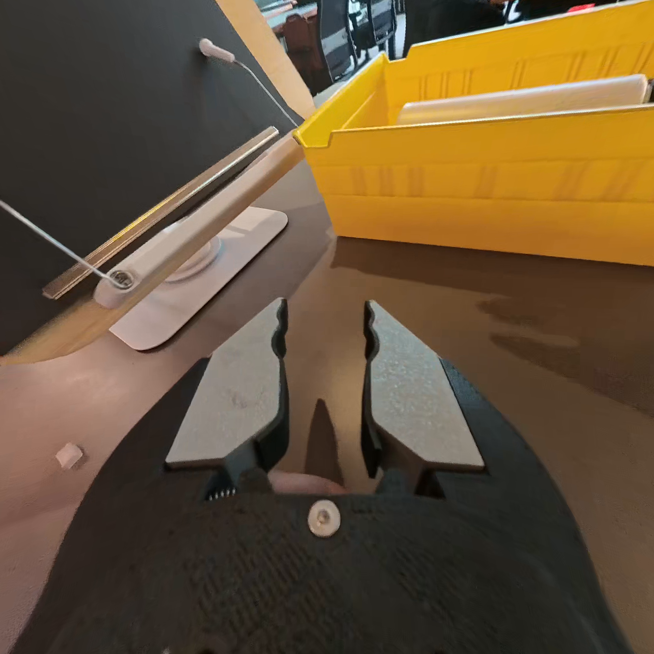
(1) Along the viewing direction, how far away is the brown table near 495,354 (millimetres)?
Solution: Approx. 180 millimetres
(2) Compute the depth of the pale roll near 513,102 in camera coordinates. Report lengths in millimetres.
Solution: Approx. 236 millimetres
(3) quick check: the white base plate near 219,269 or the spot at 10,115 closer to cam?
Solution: The spot at 10,115
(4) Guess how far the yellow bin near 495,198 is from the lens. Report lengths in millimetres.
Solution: Approx. 191 millimetres
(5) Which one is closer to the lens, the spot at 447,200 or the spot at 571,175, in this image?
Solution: The spot at 571,175
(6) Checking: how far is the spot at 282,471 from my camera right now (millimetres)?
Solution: Approx. 166 millimetres
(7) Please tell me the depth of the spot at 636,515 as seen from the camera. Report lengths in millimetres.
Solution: Approx. 122 millimetres
